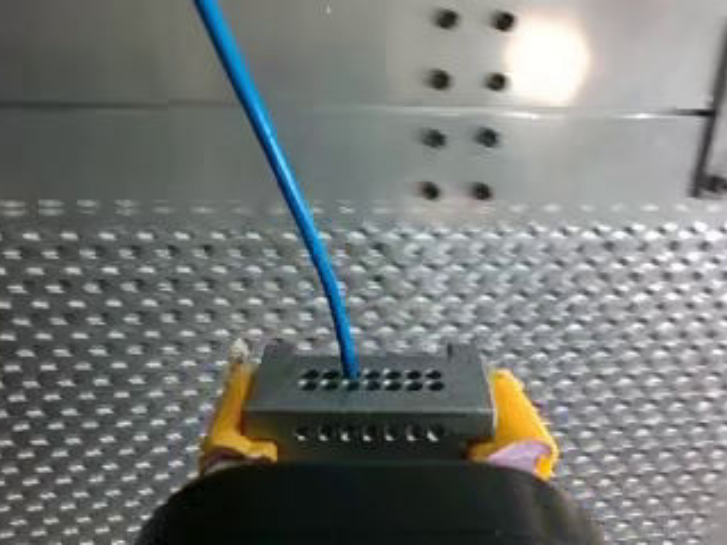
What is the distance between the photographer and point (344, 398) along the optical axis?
113mm

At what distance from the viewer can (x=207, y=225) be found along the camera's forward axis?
0.38 meters

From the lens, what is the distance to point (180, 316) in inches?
15.79

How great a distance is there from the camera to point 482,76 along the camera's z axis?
0.37 m

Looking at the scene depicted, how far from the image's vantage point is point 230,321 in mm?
404

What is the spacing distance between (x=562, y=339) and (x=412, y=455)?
1.128 ft

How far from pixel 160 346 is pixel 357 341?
0.12m

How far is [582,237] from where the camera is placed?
41.1 centimetres

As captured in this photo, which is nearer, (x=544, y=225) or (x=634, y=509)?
(x=544, y=225)

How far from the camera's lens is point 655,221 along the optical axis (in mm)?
413

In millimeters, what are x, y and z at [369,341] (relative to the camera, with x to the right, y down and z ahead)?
(3, 43, 419)

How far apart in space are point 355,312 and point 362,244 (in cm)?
4.3

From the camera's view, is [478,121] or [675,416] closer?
[478,121]

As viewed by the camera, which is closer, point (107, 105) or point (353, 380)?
point (353, 380)

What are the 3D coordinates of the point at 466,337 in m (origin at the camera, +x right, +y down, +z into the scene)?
(0.065, 0.041, 0.427)

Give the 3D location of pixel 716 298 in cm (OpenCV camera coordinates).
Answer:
(22.4, 1.7, 43.6)

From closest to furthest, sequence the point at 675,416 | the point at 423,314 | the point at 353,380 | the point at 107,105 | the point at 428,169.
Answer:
the point at 353,380
the point at 107,105
the point at 428,169
the point at 423,314
the point at 675,416

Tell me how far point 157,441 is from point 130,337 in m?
0.07

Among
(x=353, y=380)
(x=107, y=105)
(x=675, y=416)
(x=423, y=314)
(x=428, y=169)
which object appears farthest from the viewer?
(x=675, y=416)

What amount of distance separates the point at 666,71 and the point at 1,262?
1.248 ft

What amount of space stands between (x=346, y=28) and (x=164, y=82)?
0.319 feet

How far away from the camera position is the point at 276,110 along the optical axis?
36.5 cm

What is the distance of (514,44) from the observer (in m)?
0.37
